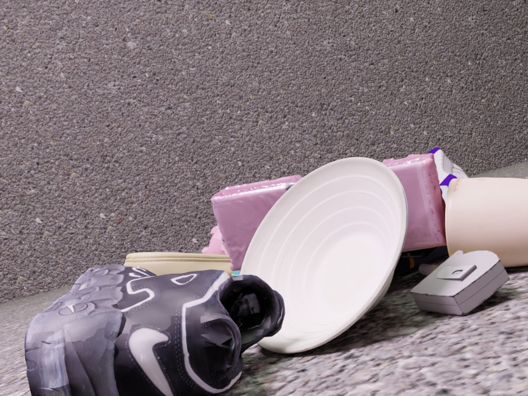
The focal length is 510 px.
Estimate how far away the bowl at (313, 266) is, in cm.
43.5
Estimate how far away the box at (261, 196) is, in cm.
54.5
